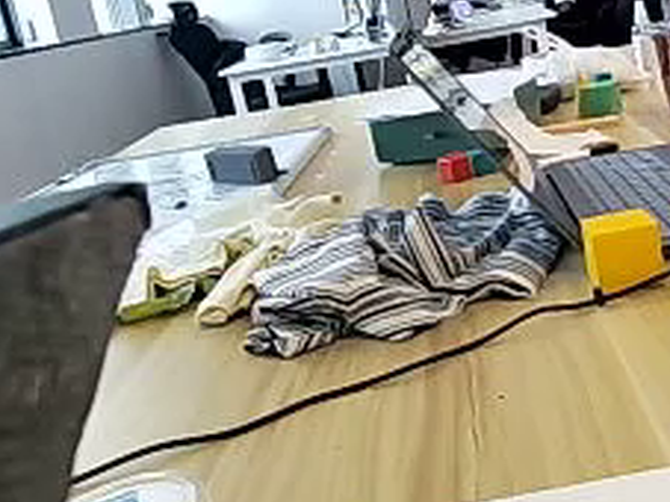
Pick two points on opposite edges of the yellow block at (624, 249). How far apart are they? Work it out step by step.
Physical span ≈ 5.7 cm
Opposite edges: (584, 256), (660, 244)
Span in the image = √((660 − 584)² + (256 − 244)²) = 77 px
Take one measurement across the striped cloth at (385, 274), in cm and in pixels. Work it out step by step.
Physical span ≈ 25.0 cm
Opposite edges: (252, 312), (550, 229)
Span in the image = √((550 − 252)² + (312 − 229)²) = 309 px
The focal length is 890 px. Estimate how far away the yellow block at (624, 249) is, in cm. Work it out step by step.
Distance from the camera = focal length × physical span / span in the image = 890 × 5.7 / 77 = 65.9 cm
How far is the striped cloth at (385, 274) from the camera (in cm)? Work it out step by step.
Distance from the camera = focal length × physical span / span in the image = 890 × 25.0 / 309 = 72.0 cm
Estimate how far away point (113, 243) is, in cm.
8.8
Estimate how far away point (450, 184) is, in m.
1.009
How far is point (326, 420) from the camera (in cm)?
53.7
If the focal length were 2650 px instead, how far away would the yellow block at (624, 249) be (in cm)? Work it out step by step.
Distance from the camera = focal length × physical span / span in the image = 2650 × 5.7 / 77 = 196.2 cm
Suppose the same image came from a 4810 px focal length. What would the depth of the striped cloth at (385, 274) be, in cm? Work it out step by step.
Distance from the camera = focal length × physical span / span in the image = 4810 × 25.0 / 309 = 389.2 cm
